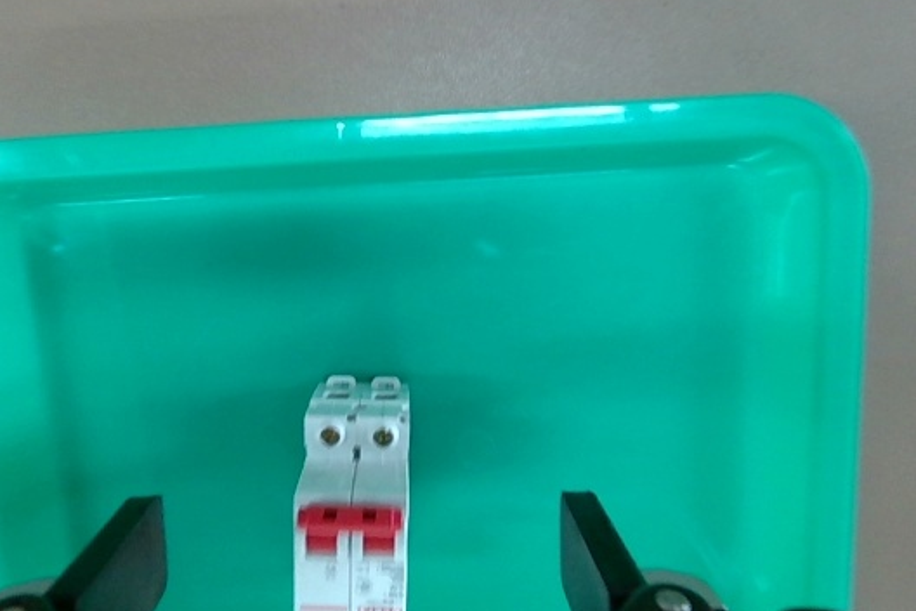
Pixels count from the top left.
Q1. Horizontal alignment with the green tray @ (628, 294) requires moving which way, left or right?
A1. Right

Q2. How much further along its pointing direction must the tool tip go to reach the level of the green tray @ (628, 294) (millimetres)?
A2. 99 millimetres

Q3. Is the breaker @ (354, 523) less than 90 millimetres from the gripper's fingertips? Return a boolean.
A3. True

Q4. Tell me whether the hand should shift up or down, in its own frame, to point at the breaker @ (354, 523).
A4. Down

